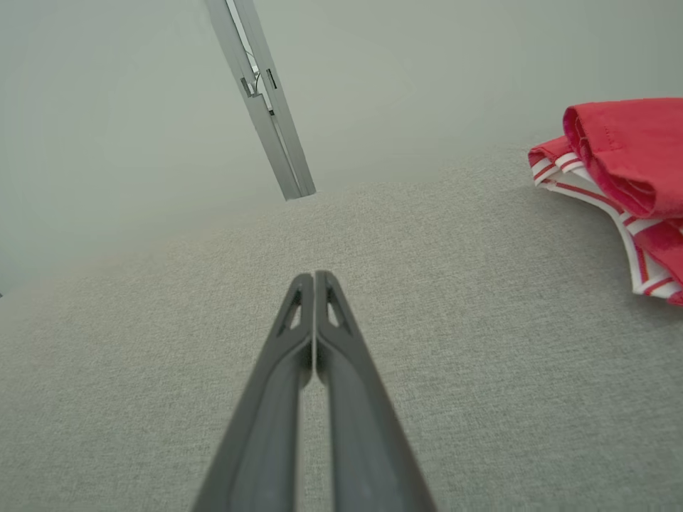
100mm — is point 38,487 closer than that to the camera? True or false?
False.
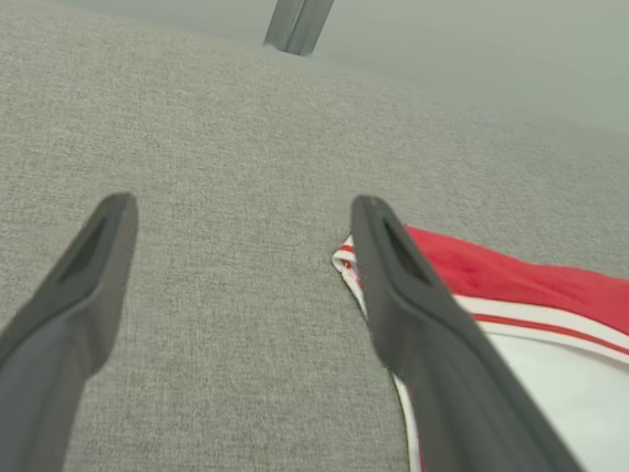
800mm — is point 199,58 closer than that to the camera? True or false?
True.
